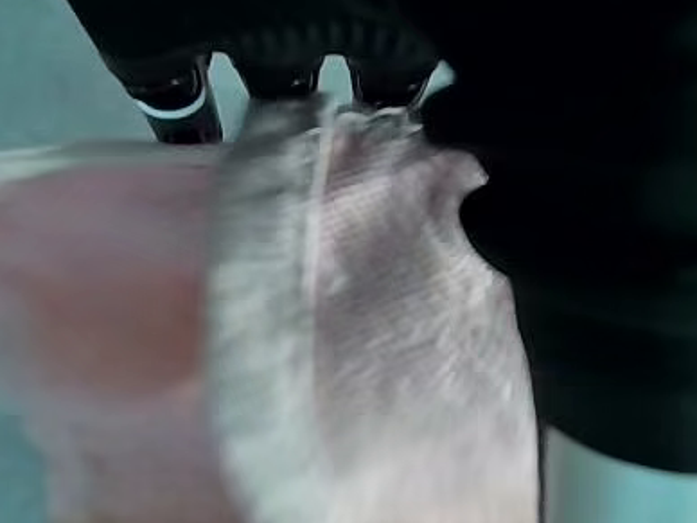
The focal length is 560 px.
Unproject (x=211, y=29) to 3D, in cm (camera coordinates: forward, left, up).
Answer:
(10.8, 2.5, 4.3)

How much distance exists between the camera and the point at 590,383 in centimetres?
7.9

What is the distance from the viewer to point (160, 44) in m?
0.112

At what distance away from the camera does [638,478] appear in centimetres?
7.6

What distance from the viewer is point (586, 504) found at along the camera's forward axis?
8.8 centimetres

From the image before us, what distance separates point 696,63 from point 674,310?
0.025m

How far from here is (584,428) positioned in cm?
8.5

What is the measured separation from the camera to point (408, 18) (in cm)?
8.0

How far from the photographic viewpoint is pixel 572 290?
7.5 cm

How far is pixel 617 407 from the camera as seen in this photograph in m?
0.075

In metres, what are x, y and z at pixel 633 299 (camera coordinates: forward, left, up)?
(0.064, -0.032, -0.004)

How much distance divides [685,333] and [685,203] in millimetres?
16

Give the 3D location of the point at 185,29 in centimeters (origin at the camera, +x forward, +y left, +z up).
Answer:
(10.8, 3.0, 4.3)

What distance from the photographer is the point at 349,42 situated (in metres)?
0.107
